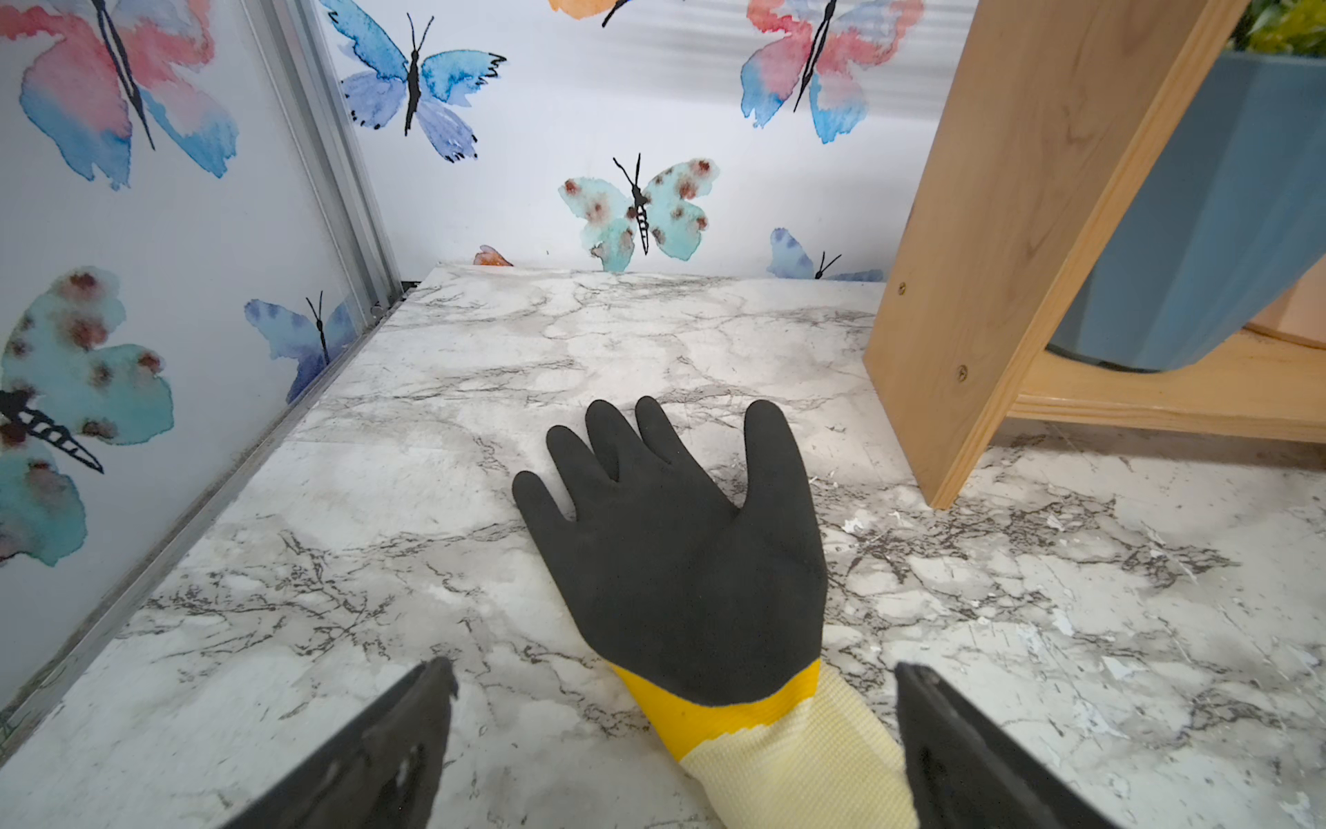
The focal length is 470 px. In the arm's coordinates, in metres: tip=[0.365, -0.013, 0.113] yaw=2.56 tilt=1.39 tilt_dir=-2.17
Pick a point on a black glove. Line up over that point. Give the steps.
Black glove: at (693, 582)
Spot straight below the gripper: below the image
Error right in the image ≈ 0.015 m
Error up in the image ≈ 0.077 m
Image right, in the arm's axes = (cos(yaw), sin(yaw)) = (cos(2.56), sin(2.56)) = (-0.836, 0.549)
Image up, in the arm's axes = (-sin(yaw), cos(yaw)) = (-0.549, -0.836)
Move = error right * image right + error up * image up = 0.015 * (-0.836, 0.549) + 0.077 * (-0.549, -0.836) = (-0.055, -0.056) m
New position = tip + move = (0.365, -0.013) + (-0.055, -0.056) = (0.310, -0.069) m
Distance to move = sqrt((-0.055)^2 + (-0.056)^2) = 0.078 m
Lined up before moving (within 0.02 m)? 0.078 >= 0.02, so no
